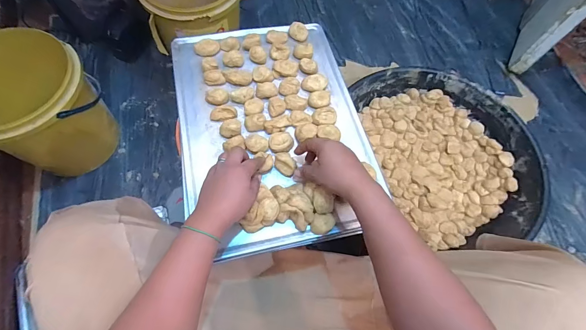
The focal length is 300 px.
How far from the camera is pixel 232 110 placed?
1.776 ft

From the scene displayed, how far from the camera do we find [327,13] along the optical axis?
3.801ft

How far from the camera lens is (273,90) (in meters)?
0.570

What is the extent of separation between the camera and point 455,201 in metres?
0.860

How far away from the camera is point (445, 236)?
2.654 ft

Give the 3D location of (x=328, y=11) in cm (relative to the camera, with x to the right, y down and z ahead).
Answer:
(13.6, -60.2, 116.2)

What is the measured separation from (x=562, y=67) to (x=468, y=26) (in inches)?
14.01

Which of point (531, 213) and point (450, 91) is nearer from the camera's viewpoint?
point (531, 213)

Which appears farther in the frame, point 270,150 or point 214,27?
point 214,27

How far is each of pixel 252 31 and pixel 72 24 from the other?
0.663 meters

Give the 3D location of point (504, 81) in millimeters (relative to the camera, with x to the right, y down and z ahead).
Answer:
(744, -300, 1096)

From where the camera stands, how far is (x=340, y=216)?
0.498m

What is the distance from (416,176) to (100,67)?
106.7cm

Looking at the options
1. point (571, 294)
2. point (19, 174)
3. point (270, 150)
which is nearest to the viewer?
point (571, 294)

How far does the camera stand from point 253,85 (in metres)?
0.578

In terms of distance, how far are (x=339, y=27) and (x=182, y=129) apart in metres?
0.854

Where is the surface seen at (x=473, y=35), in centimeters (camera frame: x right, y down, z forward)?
(67.9, -49.2, 116.1)

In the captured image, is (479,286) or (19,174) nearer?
(479,286)

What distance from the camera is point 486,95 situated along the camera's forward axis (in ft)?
2.876

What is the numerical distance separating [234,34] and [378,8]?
81.0 cm

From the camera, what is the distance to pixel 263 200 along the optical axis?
0.464m

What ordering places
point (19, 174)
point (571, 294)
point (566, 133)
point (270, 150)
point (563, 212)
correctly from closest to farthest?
1. point (571, 294)
2. point (270, 150)
3. point (19, 174)
4. point (563, 212)
5. point (566, 133)

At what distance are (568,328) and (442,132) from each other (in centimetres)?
62.4
